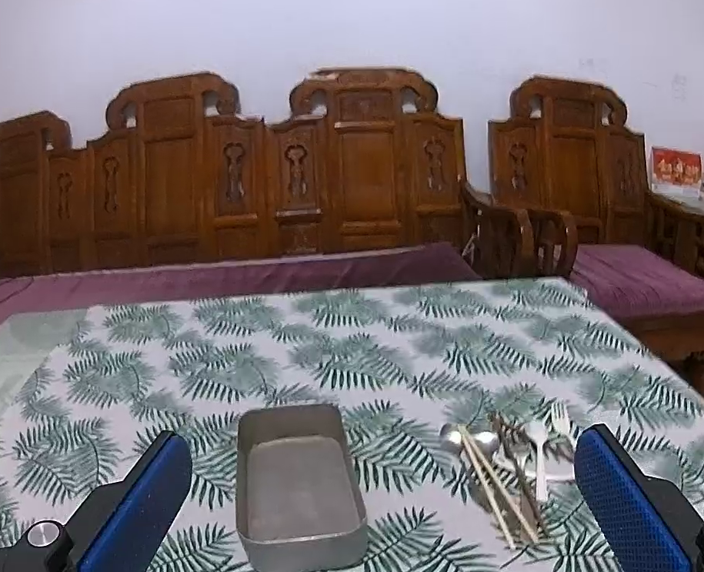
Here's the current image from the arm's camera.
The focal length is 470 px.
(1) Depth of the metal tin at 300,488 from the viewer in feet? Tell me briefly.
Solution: Approximately 1.6 feet.
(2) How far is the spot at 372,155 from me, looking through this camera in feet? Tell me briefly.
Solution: Roughly 5.4 feet.
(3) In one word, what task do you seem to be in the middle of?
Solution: Sorting
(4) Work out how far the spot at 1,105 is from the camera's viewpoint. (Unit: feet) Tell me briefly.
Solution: The camera is 4.9 feet from the spot at 1,105.
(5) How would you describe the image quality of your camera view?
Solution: Fairly bright, but slightly soft
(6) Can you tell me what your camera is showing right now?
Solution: Two blue gripper pads frame a table with a leaf-print cloth, holding an empty grey metal container and a pile of utensils and chopsticks, with carved wooden seating with purple cushions behind it.
